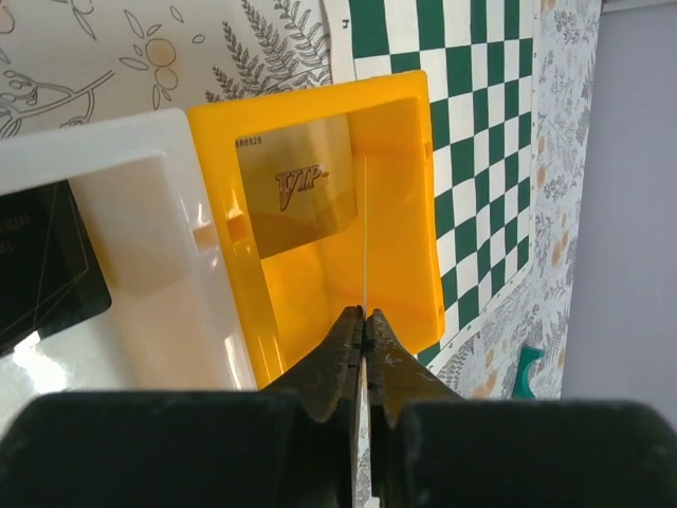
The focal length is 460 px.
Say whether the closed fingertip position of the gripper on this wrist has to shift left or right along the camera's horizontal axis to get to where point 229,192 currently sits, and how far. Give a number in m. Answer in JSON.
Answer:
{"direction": "left", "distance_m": 0.039}

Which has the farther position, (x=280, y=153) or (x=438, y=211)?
(x=438, y=211)

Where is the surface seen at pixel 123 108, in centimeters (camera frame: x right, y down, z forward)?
(-8.4, -5.7, 18.3)

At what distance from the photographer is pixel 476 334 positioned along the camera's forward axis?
1.575ft

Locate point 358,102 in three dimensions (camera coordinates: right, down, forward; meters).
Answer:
(0.008, -0.057, 0.172)

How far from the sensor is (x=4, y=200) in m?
0.141

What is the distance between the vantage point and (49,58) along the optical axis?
163 millimetres

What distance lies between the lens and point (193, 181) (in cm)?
12.5

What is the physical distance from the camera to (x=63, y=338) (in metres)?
0.175

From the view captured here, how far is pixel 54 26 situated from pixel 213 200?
3.74 inches

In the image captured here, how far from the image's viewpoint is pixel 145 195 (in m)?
0.129

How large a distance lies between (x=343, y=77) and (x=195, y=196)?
0.563ft

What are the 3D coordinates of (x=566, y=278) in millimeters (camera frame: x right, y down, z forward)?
(377, 41, 725)

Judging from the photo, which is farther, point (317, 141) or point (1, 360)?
point (317, 141)

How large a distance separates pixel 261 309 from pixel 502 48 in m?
0.384

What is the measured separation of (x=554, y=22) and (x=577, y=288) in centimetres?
46.1

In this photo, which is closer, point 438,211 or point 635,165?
point 438,211

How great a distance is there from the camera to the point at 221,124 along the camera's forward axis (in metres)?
0.128

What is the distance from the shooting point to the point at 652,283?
27.52 inches

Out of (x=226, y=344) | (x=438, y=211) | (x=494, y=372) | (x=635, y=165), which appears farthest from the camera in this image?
(x=635, y=165)

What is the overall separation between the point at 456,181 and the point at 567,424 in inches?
14.75

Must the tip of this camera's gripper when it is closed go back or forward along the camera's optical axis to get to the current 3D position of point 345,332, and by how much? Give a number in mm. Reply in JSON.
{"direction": "back", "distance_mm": 34}

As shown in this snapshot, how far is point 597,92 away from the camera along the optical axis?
67.4 cm

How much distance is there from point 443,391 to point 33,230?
0.136 meters

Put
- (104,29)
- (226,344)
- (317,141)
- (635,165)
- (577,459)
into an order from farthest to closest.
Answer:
(635,165)
(317,141)
(104,29)
(226,344)
(577,459)

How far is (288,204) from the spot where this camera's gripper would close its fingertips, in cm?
7.4

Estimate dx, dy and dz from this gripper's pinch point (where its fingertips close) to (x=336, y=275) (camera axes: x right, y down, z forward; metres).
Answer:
(-0.009, -0.007, 0.123)
